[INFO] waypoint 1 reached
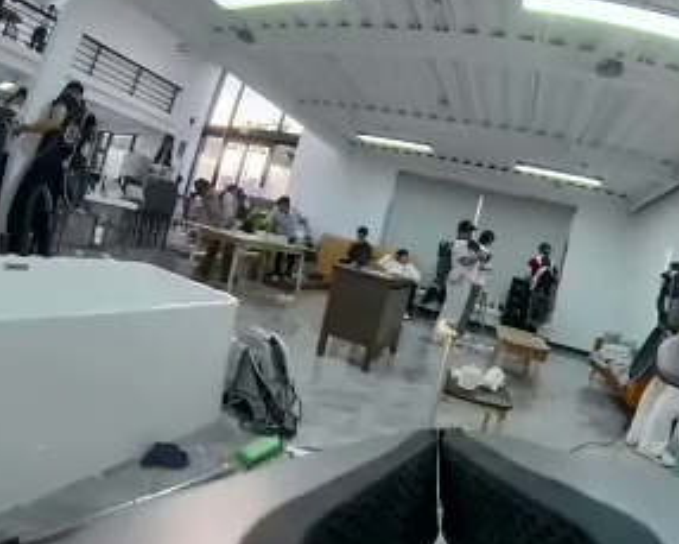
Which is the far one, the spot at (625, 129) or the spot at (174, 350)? spot at (625, 129)
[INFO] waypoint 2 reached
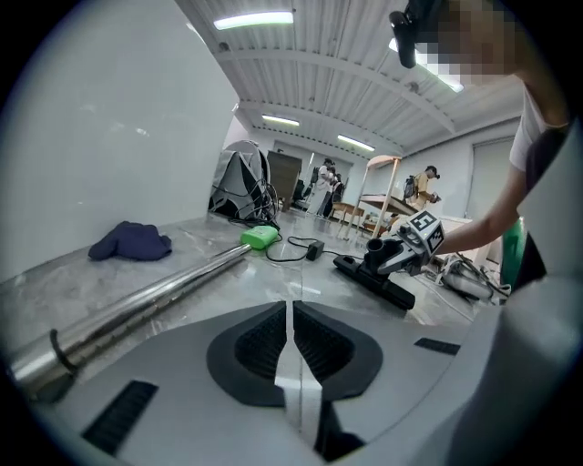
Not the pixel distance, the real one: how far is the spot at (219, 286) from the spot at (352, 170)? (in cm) 584
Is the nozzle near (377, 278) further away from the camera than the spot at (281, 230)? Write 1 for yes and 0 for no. 0
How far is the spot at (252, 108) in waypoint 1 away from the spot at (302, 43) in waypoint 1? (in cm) 211
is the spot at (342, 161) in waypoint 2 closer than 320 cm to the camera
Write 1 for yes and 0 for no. 0
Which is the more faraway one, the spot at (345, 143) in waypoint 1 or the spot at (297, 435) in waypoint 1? spot at (345, 143) in waypoint 1
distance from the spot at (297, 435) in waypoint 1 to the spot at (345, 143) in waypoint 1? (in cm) 430
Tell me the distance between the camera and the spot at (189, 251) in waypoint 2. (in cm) 28
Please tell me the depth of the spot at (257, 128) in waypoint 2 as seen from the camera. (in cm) 480
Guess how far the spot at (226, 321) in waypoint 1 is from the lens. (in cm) 161
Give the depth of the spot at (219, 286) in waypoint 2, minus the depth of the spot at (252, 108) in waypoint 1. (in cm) -495
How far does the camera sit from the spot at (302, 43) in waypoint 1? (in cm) 327
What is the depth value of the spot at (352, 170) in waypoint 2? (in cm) 480
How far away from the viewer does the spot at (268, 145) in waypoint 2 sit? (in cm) 495
